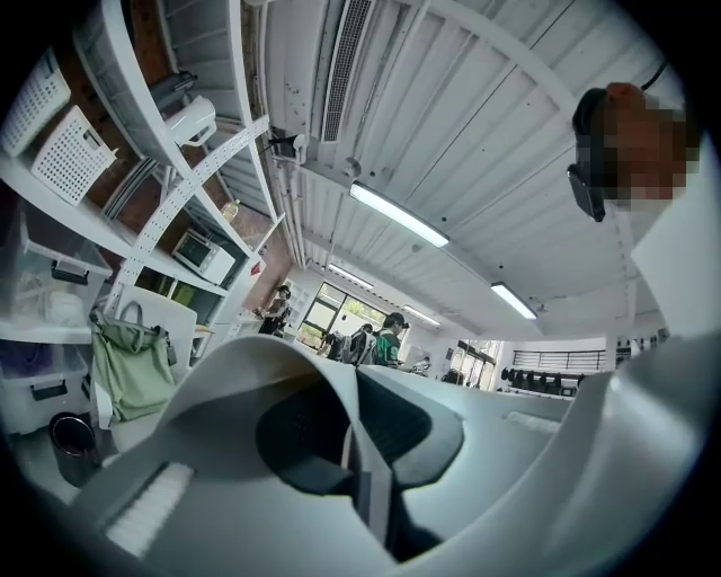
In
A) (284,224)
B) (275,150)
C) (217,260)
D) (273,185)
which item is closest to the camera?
(217,260)

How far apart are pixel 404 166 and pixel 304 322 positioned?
4842 mm

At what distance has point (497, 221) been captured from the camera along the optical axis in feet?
5.078

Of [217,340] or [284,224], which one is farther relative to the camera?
[284,224]

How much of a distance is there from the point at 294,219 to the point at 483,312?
4561mm

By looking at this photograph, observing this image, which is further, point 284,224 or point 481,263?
point 284,224

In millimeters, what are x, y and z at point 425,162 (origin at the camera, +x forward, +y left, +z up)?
(1411, -684, 1230)

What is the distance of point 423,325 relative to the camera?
5698 mm

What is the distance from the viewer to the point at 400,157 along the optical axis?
1467mm

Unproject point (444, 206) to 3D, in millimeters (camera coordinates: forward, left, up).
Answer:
(1763, -1029, 934)

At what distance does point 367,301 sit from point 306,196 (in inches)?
148.21

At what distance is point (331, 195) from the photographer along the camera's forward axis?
243.6 centimetres

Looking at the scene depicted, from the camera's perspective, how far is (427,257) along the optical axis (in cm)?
277.5

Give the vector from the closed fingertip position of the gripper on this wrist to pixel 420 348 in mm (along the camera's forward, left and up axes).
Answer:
(5385, -2215, -2100)

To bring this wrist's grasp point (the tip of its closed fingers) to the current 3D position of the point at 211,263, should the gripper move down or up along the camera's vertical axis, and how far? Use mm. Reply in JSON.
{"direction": "up", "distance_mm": 221}

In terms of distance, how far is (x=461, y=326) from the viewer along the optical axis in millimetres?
4263

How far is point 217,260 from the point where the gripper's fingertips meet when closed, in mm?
1432

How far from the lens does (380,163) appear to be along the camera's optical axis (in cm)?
162.9

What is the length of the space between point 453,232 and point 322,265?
4.051 m

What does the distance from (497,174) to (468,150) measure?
358mm

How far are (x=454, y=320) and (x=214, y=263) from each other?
5016 mm

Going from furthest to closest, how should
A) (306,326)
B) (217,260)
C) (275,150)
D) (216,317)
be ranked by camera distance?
(306,326) > (275,150) > (216,317) > (217,260)

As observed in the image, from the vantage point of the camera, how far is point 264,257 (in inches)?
124.25

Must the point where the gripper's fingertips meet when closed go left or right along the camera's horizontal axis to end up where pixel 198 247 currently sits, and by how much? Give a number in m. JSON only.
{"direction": "left", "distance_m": 1.222}

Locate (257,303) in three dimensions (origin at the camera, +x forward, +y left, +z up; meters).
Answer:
(3.902, 2.461, -0.429)

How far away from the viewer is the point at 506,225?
1.524 m

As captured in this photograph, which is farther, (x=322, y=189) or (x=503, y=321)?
(x=503, y=321)
